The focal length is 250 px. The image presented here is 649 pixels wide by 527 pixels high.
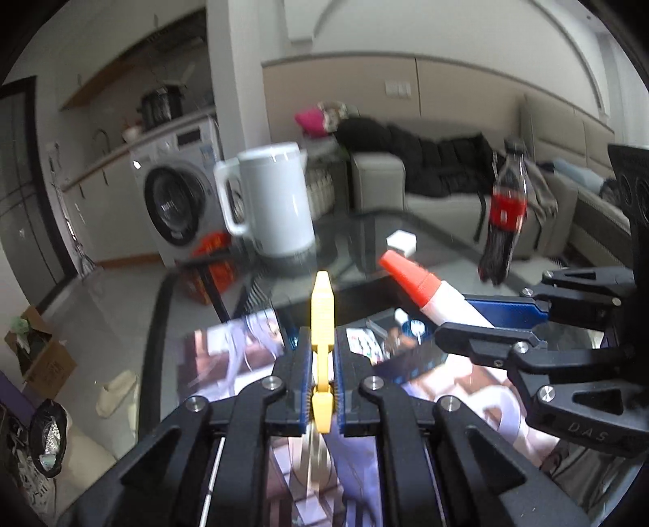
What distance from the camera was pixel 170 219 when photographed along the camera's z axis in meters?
1.221

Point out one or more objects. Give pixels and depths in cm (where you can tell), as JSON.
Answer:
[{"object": "white kettle", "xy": [270, 202], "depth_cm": 48.2}, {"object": "glass table", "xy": [364, 235]}, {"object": "cola bottle", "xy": [503, 218], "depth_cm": 30.2}]

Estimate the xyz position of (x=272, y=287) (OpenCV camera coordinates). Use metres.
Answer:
(-0.091, 0.032, 0.445)

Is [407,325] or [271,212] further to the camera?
[271,212]

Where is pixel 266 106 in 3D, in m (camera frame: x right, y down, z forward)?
(-0.382, -1.097, 1.385)

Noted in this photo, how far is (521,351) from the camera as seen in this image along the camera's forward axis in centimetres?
7.9

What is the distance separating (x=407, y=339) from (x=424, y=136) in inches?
65.22

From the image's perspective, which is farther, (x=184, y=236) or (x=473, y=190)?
(x=184, y=236)

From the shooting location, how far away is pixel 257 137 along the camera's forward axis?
1.247 m

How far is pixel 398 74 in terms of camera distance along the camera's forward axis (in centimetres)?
121.8

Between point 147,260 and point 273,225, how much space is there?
5.317 ft

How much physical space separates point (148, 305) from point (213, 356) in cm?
119.8

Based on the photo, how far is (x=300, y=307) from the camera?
29.2 cm

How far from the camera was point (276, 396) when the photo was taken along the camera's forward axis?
0.075 meters

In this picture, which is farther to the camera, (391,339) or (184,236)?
(184,236)

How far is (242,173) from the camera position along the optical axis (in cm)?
46.0

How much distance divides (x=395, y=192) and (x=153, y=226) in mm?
1375

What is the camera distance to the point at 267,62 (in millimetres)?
1209
